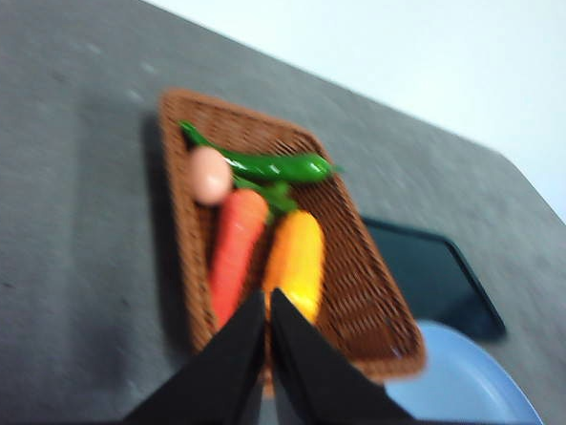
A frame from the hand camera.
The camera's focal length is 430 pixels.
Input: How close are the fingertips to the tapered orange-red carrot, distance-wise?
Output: About 226 mm.
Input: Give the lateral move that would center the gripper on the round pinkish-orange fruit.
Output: It comes to 53 mm to the left.
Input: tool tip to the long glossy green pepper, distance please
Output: 338 mm, roughly.
